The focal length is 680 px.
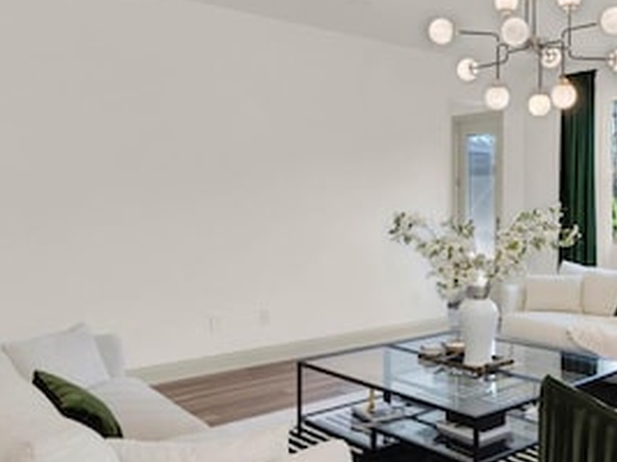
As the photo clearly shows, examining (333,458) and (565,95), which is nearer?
(333,458)

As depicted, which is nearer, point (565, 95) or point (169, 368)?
point (565, 95)

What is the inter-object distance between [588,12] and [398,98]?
2213 mm

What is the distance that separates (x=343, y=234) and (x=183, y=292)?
150 centimetres

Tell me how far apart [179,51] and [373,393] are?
10.2ft

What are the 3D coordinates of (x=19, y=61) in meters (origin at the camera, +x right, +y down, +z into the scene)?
(-1.77, -1.10, 4.94)

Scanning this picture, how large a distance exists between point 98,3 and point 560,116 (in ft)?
14.2

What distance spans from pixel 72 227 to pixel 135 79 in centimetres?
113

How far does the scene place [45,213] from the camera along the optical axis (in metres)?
5.06

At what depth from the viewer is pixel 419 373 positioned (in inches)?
144

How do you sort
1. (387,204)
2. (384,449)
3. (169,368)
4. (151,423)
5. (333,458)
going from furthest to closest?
(387,204), (169,368), (384,449), (151,423), (333,458)

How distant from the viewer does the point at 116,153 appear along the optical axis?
5269 millimetres

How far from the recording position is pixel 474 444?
8.93ft

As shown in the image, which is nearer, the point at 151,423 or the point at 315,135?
the point at 151,423

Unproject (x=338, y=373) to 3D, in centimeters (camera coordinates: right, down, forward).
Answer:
(19, 77, 377)

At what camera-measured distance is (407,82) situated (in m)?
6.66

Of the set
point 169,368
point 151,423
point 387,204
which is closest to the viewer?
point 151,423

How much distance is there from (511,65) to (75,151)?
14.0 ft

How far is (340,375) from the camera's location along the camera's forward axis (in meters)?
3.73

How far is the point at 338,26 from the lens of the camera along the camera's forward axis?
5.94 m

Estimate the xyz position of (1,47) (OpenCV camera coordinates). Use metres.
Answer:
(-1.85, -1.17, 4.87)

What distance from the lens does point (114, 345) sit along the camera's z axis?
4.04 meters

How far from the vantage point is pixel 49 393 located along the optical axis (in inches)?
99.5
